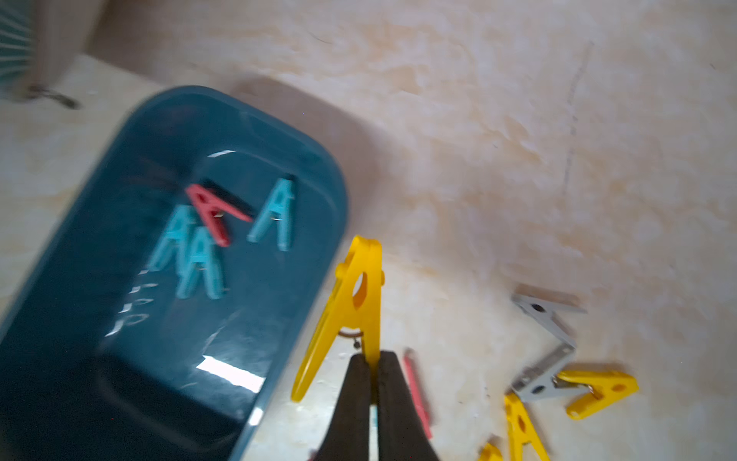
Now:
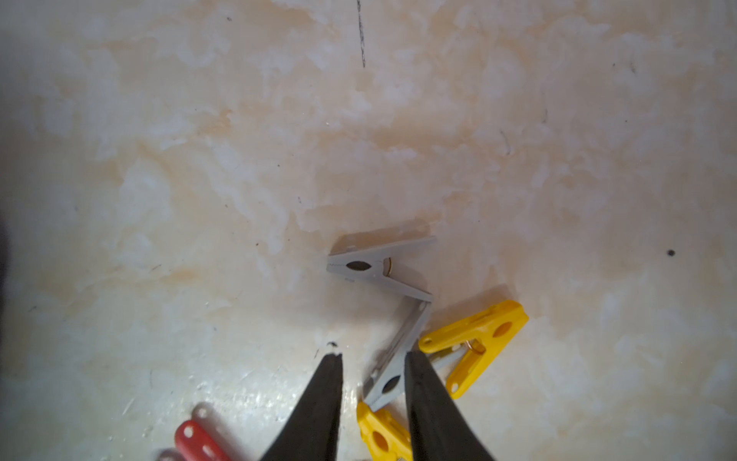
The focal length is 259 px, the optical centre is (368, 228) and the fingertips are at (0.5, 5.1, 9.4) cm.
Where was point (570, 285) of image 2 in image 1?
[670, 383]
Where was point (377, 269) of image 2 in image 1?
[549, 315]
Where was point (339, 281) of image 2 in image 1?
[515, 312]
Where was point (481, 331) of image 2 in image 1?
[604, 381]
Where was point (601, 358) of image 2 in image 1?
[684, 448]
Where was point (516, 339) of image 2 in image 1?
[623, 401]
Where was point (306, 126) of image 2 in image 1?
[520, 216]
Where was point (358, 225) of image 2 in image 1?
[534, 283]
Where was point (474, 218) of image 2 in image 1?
[610, 309]
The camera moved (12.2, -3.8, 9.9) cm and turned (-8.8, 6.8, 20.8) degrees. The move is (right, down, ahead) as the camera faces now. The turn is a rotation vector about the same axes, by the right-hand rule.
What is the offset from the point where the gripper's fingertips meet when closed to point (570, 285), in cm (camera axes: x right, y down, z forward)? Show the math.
Same point in image 1: (670, 383)
Lens distortion: small, but non-square pixels can throw off triangulation
Depth by eye ~ 14.6 cm
Right of the camera ~ 11.5 cm
Down from the camera ~ 3.0 cm
Offset = (right, down, depth) - fingertips = (11.5, 3.0, 14.6) - (0.5, 5.1, 9.4) = (11.0, -2.1, 5.2) cm
Would closing now pinch that exact spot? no
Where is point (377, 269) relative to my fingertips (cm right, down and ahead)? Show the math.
Same point in image 1: (549, 315)
Lens distortion: small
Without the rotation = (549, 315) rotated by (8.8, -6.8, -20.8) degrees = (514, 211)
Disparity in x = 514 - 377 = 137 px
Pixels from centre = 514 - 368 = 146 px
Depth = (focal length * move right - pixels from centre * move ahead) / disparity = (259 * 12.2 - 146 * 9.9) / 137 = (3159.8 - 1445.4) / 137 = 1714.4 / 137 = 12.5 cm
Right of the camera ~ 0.4 cm
Down from the camera ~ 1.8 cm
Offset = (right, down, depth) - fingertips = (0.4, 1.8, 12.5) - (0.5, 5.1, 9.4) = (-0.1, -3.3, 3.1) cm
Would closing now pinch that exact spot? no
